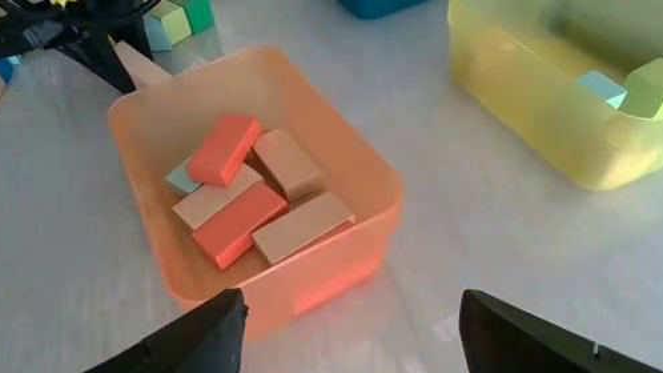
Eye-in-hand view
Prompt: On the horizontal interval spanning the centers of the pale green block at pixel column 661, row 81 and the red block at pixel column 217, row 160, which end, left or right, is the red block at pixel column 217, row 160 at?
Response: left

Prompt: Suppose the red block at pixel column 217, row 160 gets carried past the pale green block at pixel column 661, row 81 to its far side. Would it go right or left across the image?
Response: right

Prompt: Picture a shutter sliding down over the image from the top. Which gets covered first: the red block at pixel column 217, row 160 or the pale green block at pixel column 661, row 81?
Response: the pale green block

